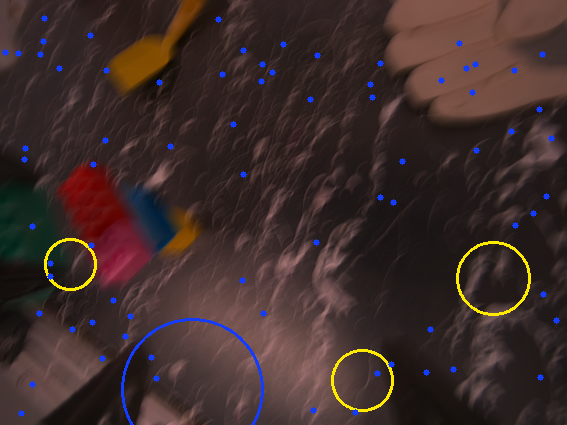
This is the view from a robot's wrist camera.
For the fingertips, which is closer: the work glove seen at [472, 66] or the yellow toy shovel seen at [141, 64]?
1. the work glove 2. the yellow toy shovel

1

